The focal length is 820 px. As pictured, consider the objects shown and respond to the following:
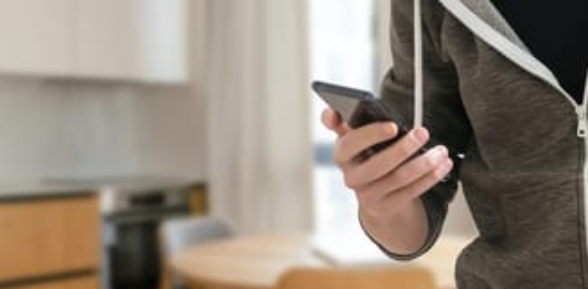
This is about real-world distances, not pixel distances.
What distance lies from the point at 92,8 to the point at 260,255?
226 cm

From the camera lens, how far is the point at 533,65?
0.78 metres

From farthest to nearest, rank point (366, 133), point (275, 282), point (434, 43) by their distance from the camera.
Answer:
point (275, 282) > point (434, 43) > point (366, 133)

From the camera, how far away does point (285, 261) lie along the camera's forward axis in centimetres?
251

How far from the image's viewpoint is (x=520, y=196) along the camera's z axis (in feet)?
2.67

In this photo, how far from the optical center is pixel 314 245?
2825 millimetres

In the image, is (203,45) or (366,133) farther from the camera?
(203,45)

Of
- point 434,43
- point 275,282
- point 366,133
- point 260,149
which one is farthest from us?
point 260,149

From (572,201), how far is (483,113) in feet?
0.40

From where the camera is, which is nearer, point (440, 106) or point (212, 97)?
point (440, 106)

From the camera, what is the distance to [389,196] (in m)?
0.78

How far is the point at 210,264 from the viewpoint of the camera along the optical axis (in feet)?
8.02

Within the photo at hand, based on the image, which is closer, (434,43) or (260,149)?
(434,43)

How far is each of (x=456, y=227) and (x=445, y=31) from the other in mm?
2831

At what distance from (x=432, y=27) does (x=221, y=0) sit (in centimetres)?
370

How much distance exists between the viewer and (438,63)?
35.9 inches

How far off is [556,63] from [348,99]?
0.23 m

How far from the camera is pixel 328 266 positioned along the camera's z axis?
222 cm

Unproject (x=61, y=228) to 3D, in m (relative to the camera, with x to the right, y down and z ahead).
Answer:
(-1.08, 0.39, 3.93)

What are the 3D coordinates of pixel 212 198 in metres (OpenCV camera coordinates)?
(-0.44, 0.29, 4.54)

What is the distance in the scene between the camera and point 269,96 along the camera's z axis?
14.1 ft

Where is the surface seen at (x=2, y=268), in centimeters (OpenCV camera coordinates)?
(-128, 54, 370)

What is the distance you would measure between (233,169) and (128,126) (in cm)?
97
